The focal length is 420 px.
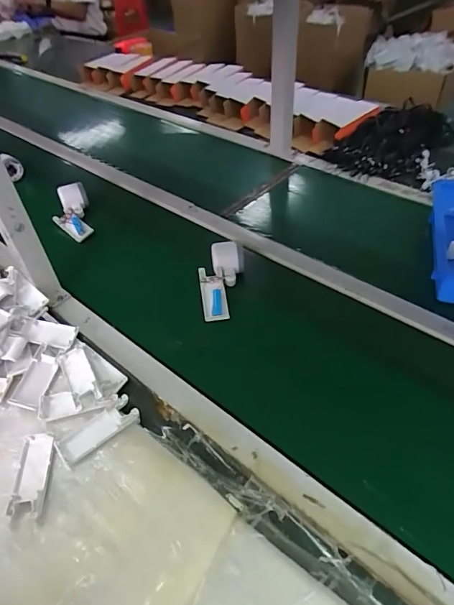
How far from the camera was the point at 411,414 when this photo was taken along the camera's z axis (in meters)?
0.709

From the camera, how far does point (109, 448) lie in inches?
20.55

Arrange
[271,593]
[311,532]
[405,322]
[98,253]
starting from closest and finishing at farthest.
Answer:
[271,593]
[311,532]
[405,322]
[98,253]

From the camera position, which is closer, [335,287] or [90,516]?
[90,516]

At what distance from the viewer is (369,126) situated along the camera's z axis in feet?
3.756

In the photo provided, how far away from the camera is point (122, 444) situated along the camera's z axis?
524 millimetres

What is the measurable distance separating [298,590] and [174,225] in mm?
711

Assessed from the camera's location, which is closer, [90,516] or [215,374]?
[90,516]

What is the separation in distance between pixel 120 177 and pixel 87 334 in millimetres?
503

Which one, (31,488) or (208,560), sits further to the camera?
(31,488)

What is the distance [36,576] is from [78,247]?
1.993ft

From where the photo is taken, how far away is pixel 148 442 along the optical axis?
528 millimetres

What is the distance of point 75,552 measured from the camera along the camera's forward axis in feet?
1.465

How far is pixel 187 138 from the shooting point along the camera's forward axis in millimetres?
1287

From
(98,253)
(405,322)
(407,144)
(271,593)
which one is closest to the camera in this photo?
(271,593)

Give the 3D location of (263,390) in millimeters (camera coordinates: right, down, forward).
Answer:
(66, 157, 742)

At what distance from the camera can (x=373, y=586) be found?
0.411 meters

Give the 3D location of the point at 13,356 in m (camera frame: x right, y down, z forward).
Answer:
(-0.319, 0.080, 0.623)

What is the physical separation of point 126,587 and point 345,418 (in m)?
0.460

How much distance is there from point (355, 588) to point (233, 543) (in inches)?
5.00

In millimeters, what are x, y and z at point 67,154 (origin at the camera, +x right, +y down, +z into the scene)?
(-430, -399, 1127)

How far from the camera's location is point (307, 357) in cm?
70.9

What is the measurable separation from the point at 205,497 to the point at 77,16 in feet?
7.871
